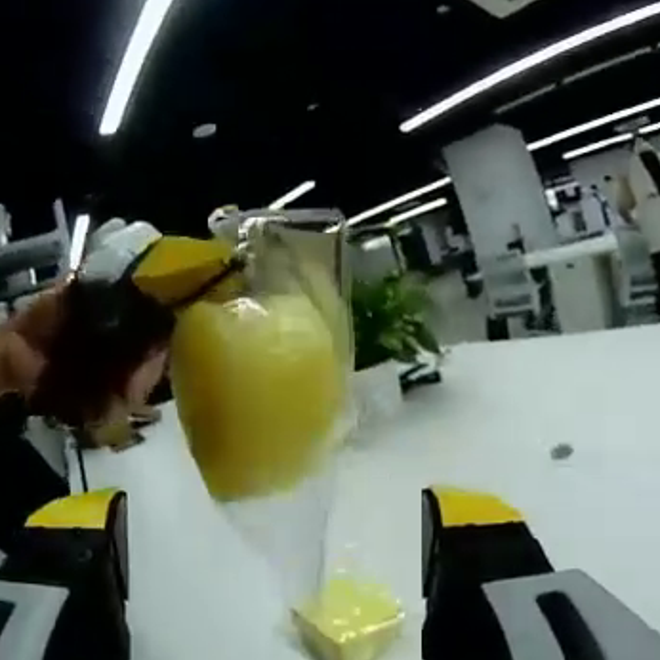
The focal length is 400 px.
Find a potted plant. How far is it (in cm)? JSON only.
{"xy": [390, 309], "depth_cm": 77.4}
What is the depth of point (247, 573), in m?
0.437
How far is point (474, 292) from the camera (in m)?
4.499
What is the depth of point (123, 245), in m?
0.256
